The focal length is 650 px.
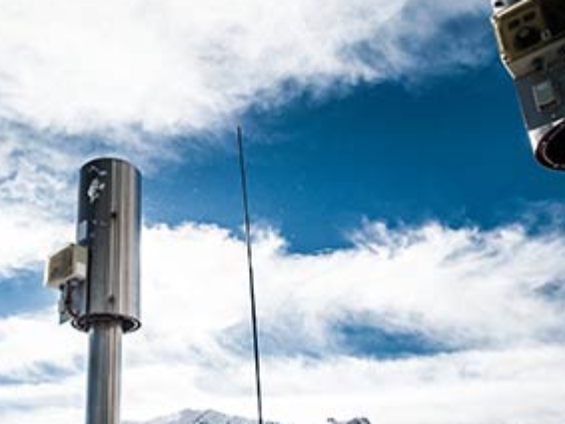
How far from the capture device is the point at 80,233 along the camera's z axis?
184 inches

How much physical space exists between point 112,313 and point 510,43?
2881 mm

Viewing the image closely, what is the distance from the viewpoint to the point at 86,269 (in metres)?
4.44

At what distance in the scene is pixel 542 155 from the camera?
2963 millimetres

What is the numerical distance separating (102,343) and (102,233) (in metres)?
0.81

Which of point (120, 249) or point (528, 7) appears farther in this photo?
point (120, 249)

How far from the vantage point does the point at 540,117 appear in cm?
284

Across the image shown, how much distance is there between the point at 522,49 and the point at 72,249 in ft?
9.89

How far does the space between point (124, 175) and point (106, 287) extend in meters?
0.97

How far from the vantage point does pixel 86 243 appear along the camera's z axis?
458 centimetres

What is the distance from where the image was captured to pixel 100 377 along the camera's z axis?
4.28 m

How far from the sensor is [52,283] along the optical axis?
14.4 ft

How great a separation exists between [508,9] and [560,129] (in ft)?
1.71

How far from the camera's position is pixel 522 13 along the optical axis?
284 centimetres

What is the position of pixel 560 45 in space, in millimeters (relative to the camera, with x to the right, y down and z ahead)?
(1022, -629, 2819)

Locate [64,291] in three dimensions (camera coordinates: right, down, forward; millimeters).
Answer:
(-1584, 574, 4465)

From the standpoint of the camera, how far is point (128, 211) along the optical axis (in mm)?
4843

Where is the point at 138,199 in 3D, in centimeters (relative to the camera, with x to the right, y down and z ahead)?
(-115, -10, 501)

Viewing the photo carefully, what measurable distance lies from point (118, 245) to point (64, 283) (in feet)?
1.58
